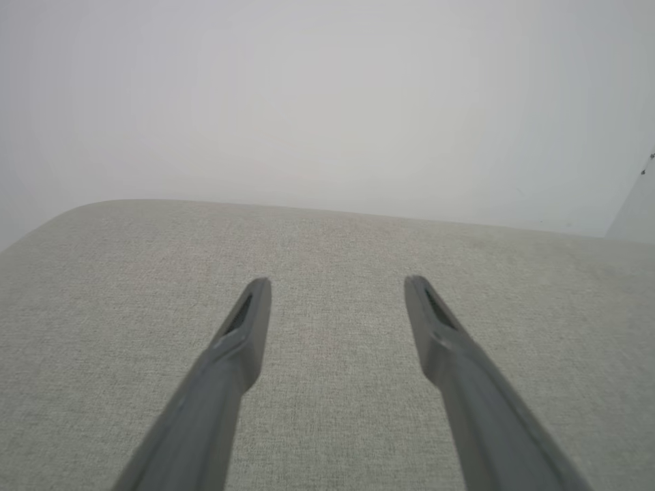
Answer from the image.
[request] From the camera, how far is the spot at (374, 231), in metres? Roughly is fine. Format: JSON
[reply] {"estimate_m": 0.45}
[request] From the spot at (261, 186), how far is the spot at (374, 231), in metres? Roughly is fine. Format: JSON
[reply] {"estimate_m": 0.31}
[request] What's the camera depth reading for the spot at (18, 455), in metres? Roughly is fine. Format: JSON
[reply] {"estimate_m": 0.19}
